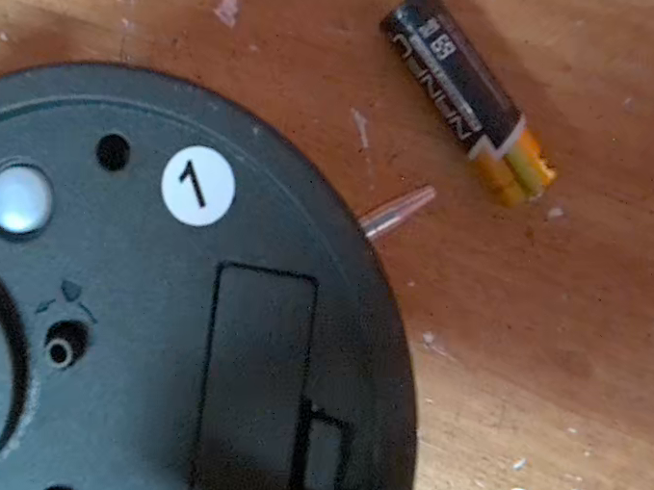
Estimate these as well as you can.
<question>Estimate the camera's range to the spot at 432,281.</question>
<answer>~0.166 metres</answer>
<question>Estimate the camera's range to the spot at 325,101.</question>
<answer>~0.161 metres</answer>
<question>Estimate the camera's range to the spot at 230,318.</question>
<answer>~0.113 metres</answer>
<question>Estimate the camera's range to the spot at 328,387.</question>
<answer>~0.114 metres</answer>
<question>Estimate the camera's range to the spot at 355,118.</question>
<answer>~0.162 metres</answer>
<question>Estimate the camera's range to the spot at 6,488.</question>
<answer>~0.114 metres</answer>
